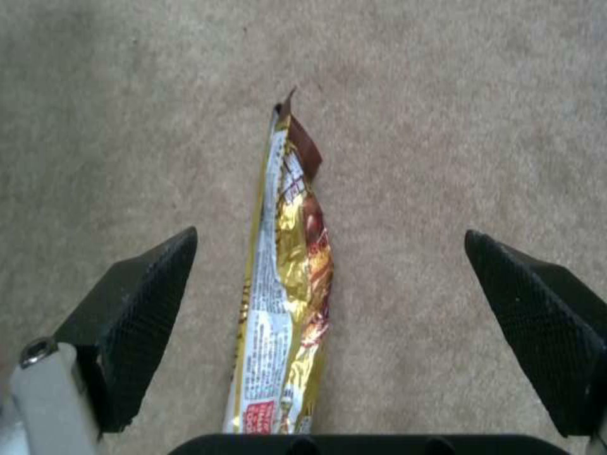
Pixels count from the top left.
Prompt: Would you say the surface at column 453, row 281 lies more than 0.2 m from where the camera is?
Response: Yes

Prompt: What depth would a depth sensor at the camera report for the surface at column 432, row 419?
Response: 0.277 m

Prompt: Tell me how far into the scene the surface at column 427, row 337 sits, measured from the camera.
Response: 0.289 m

